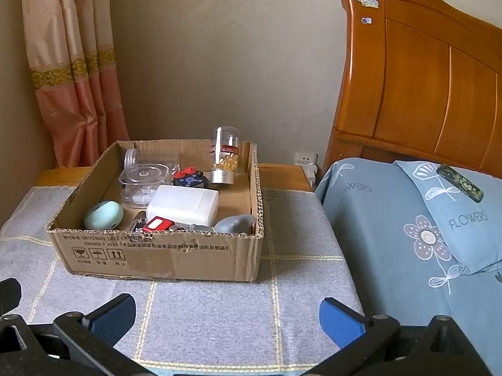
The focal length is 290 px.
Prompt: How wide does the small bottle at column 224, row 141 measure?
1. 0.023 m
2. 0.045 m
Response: 2. 0.045 m

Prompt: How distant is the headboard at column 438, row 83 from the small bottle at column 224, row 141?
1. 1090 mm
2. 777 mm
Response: 2. 777 mm

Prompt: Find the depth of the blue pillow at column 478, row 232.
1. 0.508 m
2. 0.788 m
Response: 1. 0.508 m

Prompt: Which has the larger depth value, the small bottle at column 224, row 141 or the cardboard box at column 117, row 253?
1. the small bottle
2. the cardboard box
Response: 1. the small bottle

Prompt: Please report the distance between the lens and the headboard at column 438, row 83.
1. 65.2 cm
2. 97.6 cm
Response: 1. 65.2 cm

